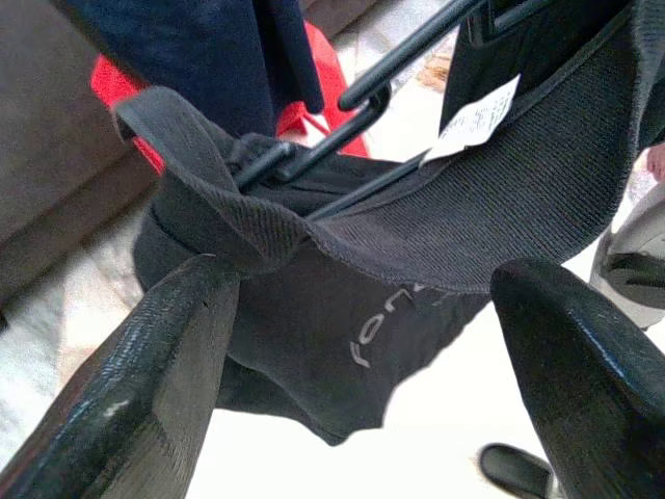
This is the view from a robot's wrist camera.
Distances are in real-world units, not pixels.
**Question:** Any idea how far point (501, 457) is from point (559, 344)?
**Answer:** Around 0.676 meters.

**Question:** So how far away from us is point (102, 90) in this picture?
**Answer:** Around 0.461 meters.

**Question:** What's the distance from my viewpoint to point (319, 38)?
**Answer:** Around 0.498 meters.

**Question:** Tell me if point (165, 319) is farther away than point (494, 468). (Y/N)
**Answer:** N.

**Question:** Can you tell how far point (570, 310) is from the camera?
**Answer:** Around 0.070 meters.

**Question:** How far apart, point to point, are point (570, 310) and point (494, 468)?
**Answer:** Around 0.680 meters.

